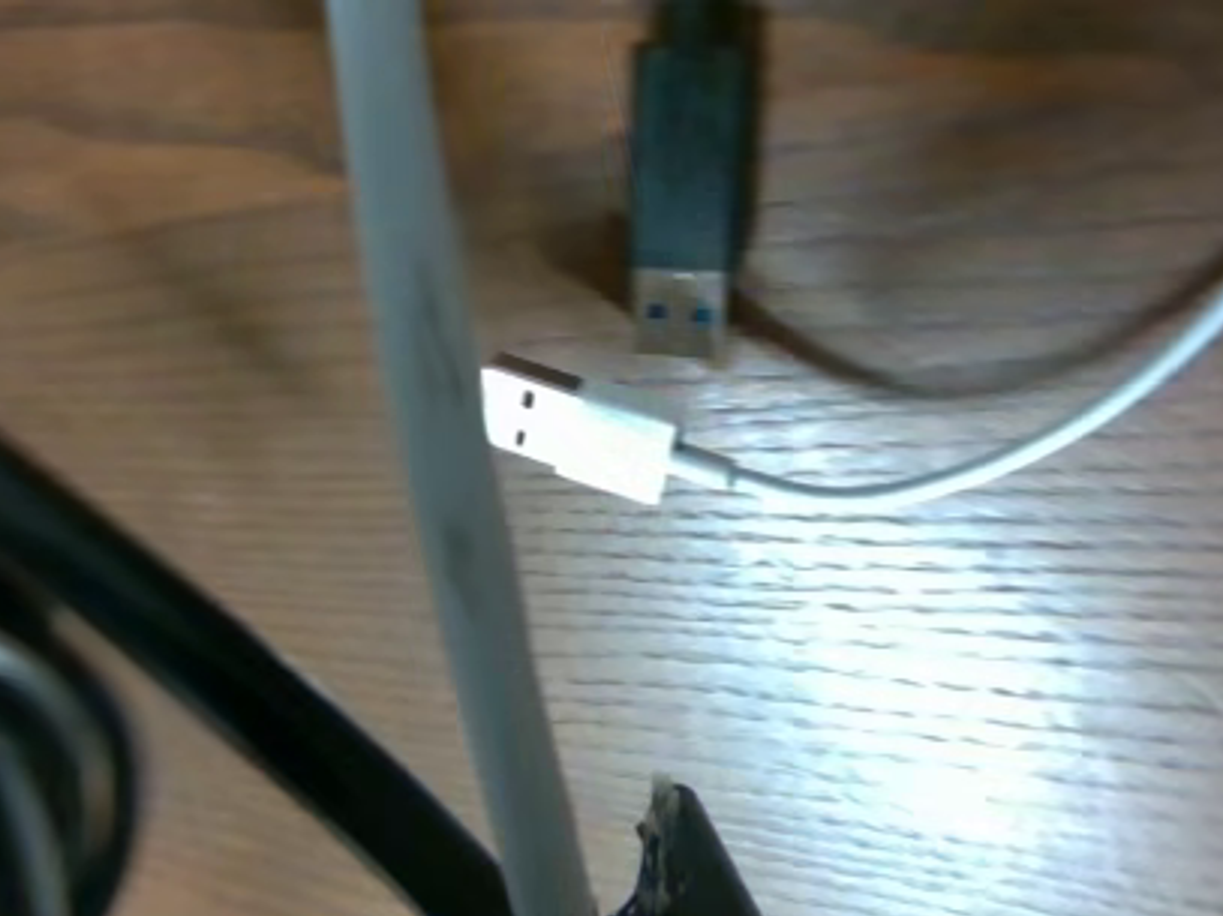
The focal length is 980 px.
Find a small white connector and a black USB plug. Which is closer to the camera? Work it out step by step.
Small white connector: pixel (596, 430), depth ≈ 15.0 cm
Black USB plug: pixel (692, 130), depth ≈ 12.0 cm
Depths: 12.0 < 15.0
Answer: black USB plug
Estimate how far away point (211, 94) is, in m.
0.15
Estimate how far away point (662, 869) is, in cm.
8.2
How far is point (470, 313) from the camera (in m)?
0.15
